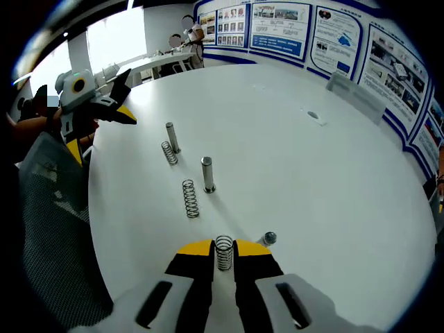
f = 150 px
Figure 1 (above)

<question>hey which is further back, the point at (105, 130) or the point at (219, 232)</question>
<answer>point at (105, 130)</answer>
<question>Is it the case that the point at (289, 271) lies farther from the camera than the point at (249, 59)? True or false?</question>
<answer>False.</answer>
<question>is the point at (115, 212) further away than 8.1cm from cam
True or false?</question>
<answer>True.</answer>
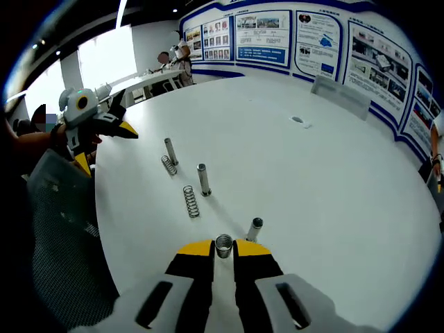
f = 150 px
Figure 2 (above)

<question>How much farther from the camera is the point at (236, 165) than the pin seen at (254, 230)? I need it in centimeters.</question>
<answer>13.5</answer>
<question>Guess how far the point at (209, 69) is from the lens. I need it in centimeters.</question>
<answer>288.1</answer>
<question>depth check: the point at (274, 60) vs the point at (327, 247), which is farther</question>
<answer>point at (274, 60)</answer>
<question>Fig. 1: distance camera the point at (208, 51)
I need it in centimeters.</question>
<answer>288.7</answer>
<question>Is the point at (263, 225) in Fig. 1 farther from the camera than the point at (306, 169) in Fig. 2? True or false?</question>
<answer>False.</answer>
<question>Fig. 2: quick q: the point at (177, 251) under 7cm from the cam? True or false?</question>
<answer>False.</answer>
